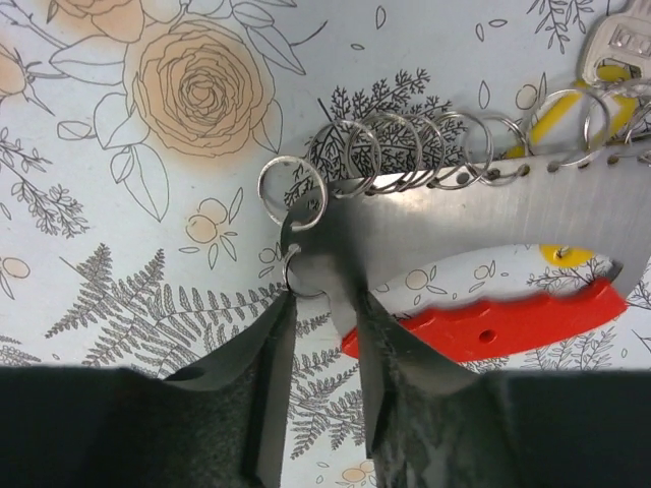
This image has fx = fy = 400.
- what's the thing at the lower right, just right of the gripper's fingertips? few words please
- a red handle with a wavy edge
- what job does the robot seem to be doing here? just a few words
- handling rings on a holed metal plate
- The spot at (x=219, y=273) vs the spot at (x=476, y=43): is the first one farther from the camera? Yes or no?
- yes
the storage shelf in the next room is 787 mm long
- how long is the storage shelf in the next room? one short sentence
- the storage shelf is 787 mm long.
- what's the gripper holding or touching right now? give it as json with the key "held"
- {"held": "metal ring"}
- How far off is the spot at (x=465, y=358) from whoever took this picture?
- 6.7 inches
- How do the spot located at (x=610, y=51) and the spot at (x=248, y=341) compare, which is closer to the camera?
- the spot at (x=248, y=341)
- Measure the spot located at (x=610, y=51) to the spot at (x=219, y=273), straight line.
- 5.8 inches
